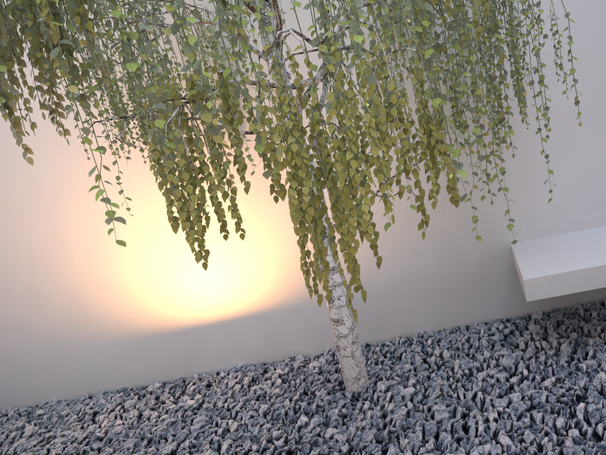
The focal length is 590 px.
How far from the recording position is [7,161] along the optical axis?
3.59 metres

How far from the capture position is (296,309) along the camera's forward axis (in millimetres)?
3374

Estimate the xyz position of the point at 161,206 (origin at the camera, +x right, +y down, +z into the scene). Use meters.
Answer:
(-0.72, -0.10, 3.44)

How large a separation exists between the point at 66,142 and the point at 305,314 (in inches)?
59.3

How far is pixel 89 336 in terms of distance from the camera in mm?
3700

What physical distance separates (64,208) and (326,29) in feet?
7.00

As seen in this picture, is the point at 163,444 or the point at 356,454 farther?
the point at 163,444

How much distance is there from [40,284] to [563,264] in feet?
9.22

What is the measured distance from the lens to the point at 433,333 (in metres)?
3.15

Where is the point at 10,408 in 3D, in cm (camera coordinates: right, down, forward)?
(-158, 104, 387)

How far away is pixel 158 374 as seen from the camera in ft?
12.0

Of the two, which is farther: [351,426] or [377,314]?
[377,314]

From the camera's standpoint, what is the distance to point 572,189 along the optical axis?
286 centimetres

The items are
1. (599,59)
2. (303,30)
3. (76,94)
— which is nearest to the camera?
(76,94)

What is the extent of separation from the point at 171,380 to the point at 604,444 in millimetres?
2553

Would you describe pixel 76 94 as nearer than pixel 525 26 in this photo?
Yes

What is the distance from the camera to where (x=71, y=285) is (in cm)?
366

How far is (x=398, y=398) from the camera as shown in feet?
8.32

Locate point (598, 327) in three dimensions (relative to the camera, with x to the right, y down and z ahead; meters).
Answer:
(1.40, 0.48, 2.57)

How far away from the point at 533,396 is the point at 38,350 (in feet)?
9.26

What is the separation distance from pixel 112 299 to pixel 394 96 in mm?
2538

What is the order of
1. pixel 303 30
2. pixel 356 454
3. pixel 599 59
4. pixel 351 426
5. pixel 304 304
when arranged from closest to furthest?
pixel 356 454 < pixel 351 426 < pixel 599 59 < pixel 303 30 < pixel 304 304

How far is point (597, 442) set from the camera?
179 centimetres
